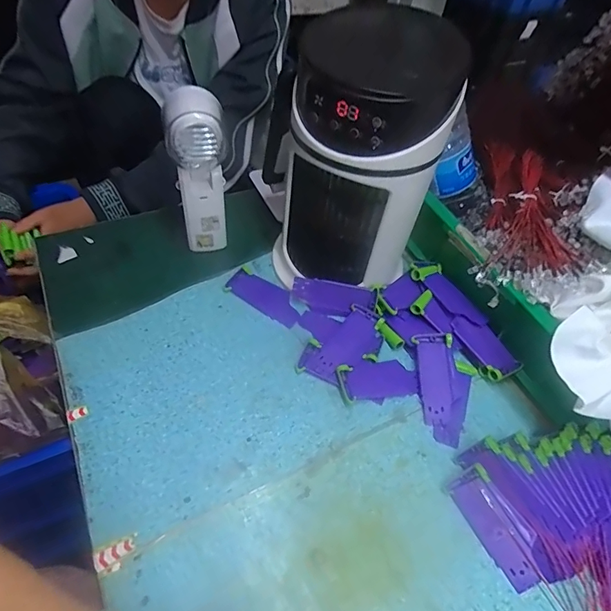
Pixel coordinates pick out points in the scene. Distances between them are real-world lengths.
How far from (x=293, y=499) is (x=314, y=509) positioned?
0.060ft

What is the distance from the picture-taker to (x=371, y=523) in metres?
0.34

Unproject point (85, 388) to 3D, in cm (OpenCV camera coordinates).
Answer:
(-20.2, 7.7, 38.9)

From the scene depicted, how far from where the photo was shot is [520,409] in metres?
0.42

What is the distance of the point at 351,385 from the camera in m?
0.41

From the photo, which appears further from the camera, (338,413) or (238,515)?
(338,413)

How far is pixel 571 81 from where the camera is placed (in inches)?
21.26

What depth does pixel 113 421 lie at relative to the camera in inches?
14.62

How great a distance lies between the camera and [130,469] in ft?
1.14

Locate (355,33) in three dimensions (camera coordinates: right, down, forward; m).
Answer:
(0.040, -0.220, 0.374)

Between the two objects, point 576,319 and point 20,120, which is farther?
point 20,120

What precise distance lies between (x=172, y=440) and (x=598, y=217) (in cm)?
41.8

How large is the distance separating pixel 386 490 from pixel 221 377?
179mm

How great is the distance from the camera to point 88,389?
1.276 feet

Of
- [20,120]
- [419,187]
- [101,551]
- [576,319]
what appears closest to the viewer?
[101,551]

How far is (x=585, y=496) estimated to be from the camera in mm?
343

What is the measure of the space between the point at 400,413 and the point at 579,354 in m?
0.15

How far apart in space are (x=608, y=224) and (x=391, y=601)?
1.174 feet

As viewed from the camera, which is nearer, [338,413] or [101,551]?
[101,551]

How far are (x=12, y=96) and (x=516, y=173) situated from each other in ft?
2.47

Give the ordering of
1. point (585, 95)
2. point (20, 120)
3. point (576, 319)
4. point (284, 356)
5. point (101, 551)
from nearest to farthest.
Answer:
point (101, 551), point (576, 319), point (284, 356), point (585, 95), point (20, 120)

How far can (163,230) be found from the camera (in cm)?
52.1

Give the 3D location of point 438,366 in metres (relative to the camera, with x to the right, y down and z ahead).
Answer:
(0.129, 0.060, 0.427)
